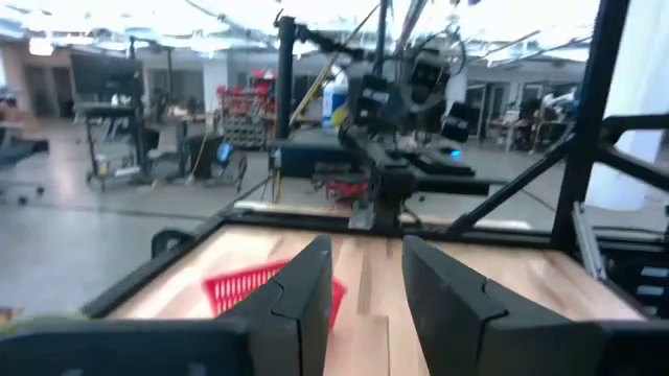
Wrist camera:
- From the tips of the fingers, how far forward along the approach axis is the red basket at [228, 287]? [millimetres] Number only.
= 265
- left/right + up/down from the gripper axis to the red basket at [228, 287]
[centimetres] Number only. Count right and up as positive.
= [-15.0, -20.7]
